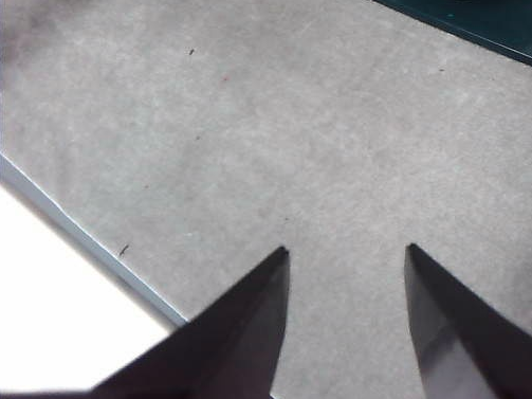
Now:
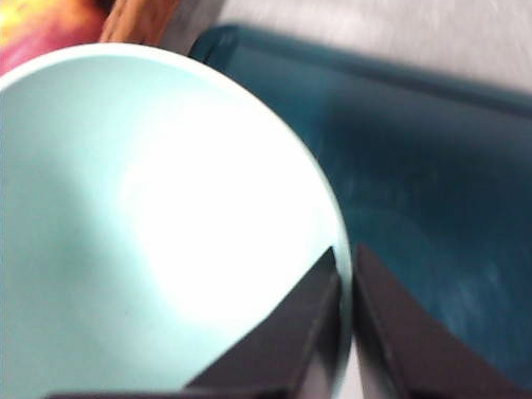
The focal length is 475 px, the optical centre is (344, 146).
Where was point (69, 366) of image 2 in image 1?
out of view
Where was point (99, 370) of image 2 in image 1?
out of view
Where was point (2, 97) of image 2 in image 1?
out of view
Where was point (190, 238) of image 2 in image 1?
out of view
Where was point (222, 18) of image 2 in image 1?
out of view
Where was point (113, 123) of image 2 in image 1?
out of view
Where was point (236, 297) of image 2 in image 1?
out of view
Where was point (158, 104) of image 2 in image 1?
out of view
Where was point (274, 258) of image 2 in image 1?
out of view
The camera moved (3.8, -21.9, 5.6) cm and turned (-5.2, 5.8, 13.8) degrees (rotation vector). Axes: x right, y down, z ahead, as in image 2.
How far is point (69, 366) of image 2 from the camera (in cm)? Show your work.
In image 1: out of view, so can't triangulate
Estimated depth ≈ 15.0 cm
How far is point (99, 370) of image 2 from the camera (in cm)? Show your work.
In image 1: out of view, so can't triangulate
Estimated depth ≈ 15.3 cm
